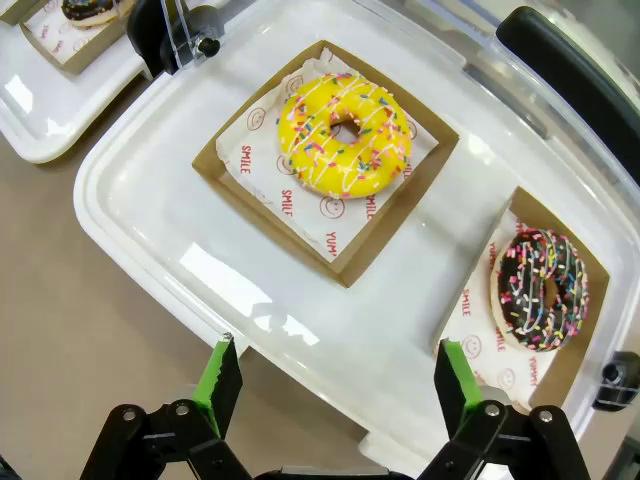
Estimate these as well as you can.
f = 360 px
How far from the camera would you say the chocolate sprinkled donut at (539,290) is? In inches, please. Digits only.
8.8
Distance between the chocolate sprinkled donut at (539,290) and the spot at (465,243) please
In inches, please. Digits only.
2.7
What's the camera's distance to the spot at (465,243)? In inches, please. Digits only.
10.4
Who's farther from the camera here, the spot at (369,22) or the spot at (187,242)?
spot at (369,22)
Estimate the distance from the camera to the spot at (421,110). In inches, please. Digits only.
9.9
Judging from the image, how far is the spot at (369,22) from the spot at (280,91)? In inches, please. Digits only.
5.0
